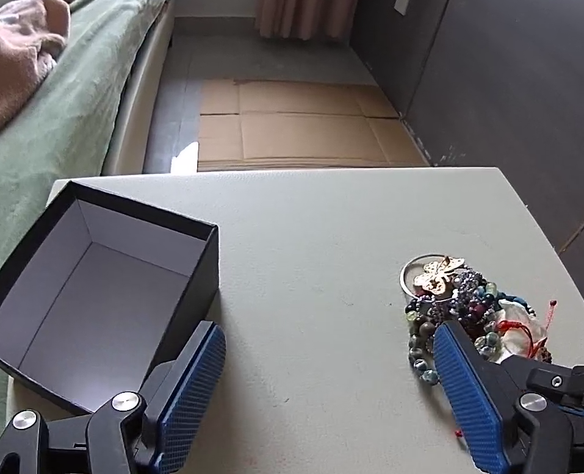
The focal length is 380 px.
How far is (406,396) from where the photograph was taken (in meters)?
0.204

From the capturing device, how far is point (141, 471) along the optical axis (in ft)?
0.200

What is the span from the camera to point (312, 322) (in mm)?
231

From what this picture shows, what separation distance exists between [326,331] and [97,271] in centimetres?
15.6

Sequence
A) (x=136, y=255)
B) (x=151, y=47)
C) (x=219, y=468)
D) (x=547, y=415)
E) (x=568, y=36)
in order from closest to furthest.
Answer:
(x=547, y=415) → (x=219, y=468) → (x=136, y=255) → (x=568, y=36) → (x=151, y=47)

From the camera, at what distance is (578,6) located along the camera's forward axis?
0.464m

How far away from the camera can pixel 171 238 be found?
211 mm

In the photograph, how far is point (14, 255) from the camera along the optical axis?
162 mm

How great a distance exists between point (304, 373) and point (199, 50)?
152.0 cm

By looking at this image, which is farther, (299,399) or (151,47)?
(151,47)

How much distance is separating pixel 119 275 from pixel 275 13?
1484mm

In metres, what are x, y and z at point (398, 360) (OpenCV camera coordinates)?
(0.065, 0.078, 0.220)

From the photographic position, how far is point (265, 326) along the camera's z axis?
0.226m

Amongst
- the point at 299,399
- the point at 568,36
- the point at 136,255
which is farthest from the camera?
the point at 568,36

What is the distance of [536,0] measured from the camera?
1.862 ft

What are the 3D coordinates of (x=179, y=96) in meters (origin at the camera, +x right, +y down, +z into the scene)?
(-0.386, -0.467, 1.167)

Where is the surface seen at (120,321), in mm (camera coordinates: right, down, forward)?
(-106, 52, 209)

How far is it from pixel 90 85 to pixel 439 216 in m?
0.434

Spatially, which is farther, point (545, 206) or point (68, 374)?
point (545, 206)

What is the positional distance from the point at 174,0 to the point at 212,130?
2.480ft

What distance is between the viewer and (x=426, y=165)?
1079 millimetres

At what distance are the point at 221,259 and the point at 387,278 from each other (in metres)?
0.116

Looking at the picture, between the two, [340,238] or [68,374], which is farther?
[340,238]
